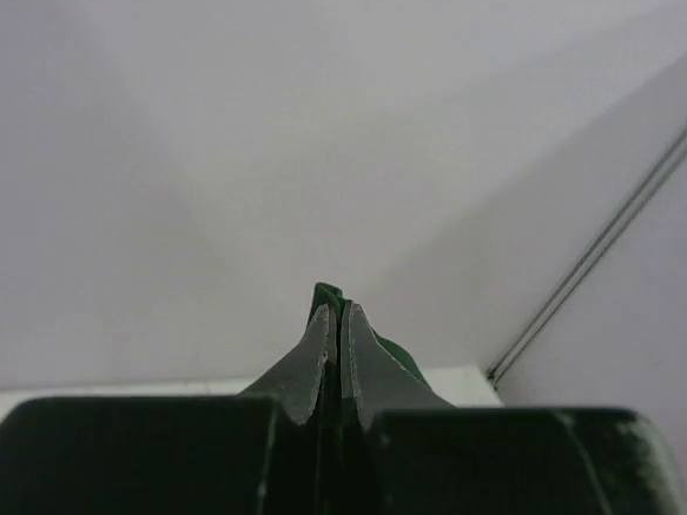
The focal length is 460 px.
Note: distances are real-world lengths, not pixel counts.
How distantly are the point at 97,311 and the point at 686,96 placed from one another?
3.068 ft

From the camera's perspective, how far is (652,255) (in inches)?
32.37

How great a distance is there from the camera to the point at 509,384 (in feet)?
3.496

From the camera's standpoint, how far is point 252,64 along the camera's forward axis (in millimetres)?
471

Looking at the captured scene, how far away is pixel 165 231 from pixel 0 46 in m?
0.240

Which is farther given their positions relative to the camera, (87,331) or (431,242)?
(431,242)

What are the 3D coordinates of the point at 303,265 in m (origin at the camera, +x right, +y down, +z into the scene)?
(-0.059, 0.012, 0.680)

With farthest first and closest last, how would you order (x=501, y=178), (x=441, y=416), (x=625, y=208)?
(x=625, y=208), (x=501, y=178), (x=441, y=416)

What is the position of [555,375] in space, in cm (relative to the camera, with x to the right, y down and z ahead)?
(44.8, 24.9, 96.6)

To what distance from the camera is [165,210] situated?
0.545m

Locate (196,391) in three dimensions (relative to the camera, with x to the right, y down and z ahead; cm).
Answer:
(-24.0, 21.9, 75.1)

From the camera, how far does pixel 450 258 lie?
2.574ft

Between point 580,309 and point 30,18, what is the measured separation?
3.194 ft

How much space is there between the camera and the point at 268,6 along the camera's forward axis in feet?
1.444

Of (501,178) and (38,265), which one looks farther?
(501,178)

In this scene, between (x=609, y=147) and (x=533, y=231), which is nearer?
(x=609, y=147)

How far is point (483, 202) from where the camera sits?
0.722 metres

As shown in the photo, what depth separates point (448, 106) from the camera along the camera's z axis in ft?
1.918

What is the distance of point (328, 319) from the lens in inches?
4.98

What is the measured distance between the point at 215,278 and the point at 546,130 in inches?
20.51

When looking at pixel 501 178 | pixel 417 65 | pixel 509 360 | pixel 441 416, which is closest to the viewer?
pixel 441 416

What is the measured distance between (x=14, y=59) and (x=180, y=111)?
5.64 inches

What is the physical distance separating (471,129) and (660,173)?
0.427 meters
